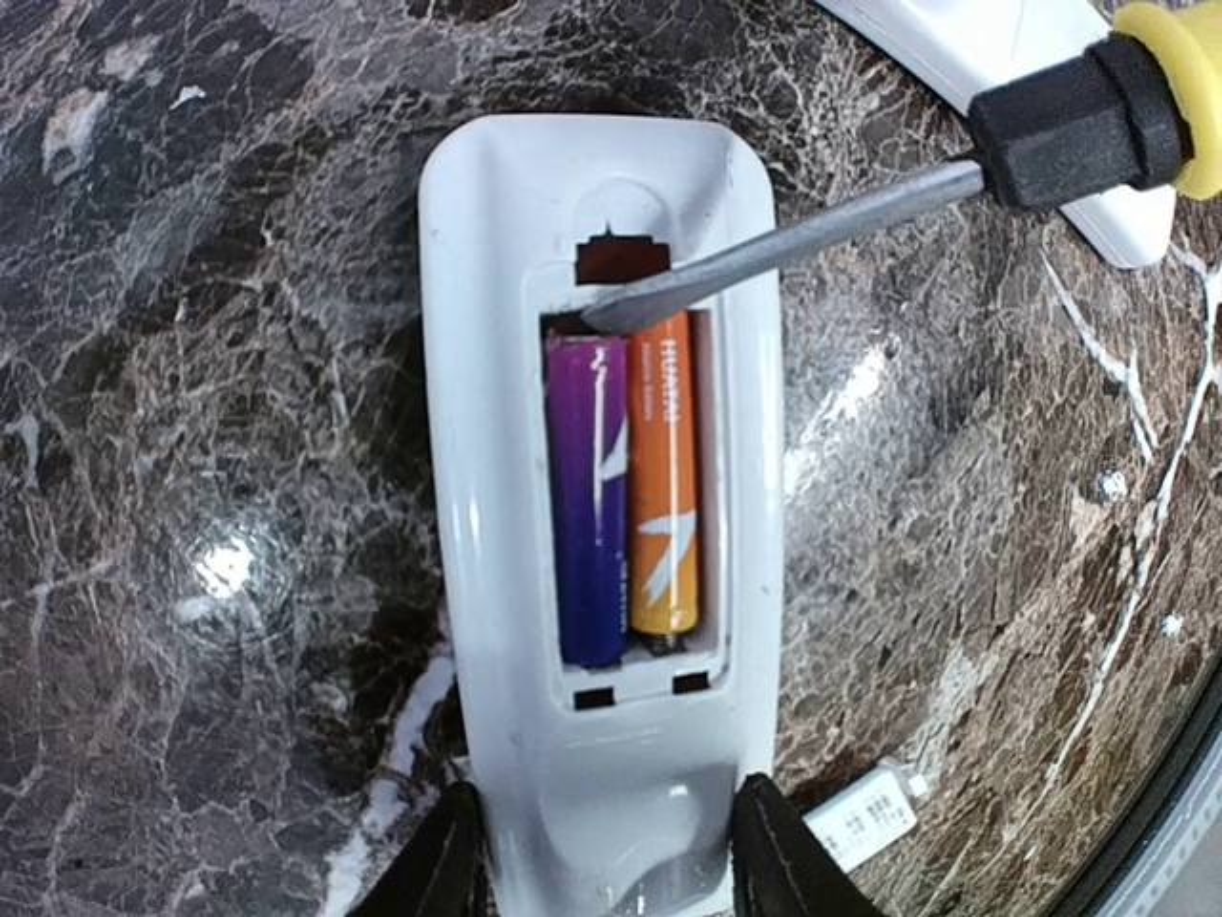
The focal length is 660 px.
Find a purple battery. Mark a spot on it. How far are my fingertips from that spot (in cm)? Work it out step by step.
Where the fingertips would meet: at (610, 808), depth ≈ 9.2 cm
Purple battery: at (587, 367), depth ≈ 7.6 cm
Ahead = object depth - fingertip depth = 7.6 - 9.2 = -1.6 cm
Right of the fingertips ≈ -0.3 cm
Down from the fingertips ≈ -6.5 cm
Total distance = sqrt(ahead^2 + right^2 + down^2) = sqrt((-1.6)^2 + (-0.3)^2 + (-6.5)^2) = 6.7 cm
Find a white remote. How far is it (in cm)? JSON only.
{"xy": [961, 46], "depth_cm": 9.0}
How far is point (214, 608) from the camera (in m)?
0.090
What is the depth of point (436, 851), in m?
0.070
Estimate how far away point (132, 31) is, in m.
0.074
